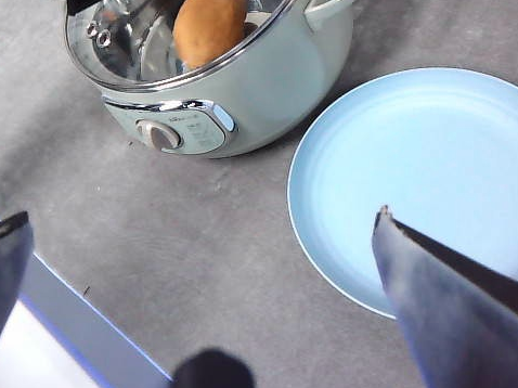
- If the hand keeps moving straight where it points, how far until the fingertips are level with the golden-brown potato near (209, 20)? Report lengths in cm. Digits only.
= 32.2
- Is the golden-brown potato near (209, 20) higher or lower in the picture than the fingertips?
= higher
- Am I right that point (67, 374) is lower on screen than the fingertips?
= yes
